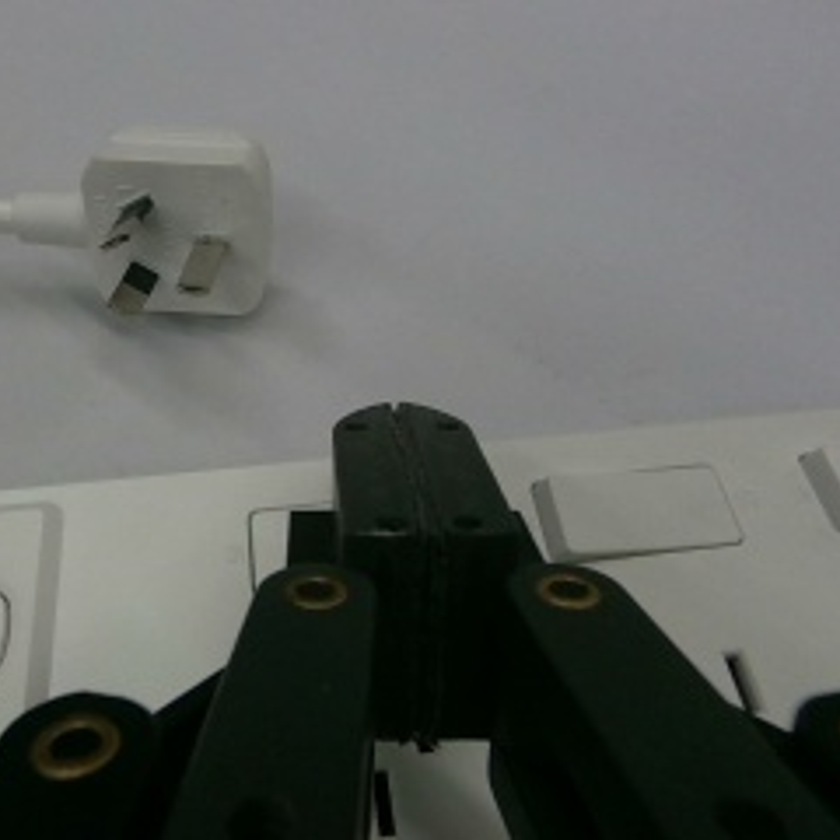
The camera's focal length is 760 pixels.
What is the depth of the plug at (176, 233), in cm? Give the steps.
True size ≈ 3.6 cm
Edges: (176, 131), (176, 309)
Size in pixels = 309 − 131 = 178 px
Distance from the camera = focal length × true size / size in pixels = 760 × 3.6 / 178 = 15.4 cm
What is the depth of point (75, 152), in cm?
20.8
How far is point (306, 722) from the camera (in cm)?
5.5
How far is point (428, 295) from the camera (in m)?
0.178
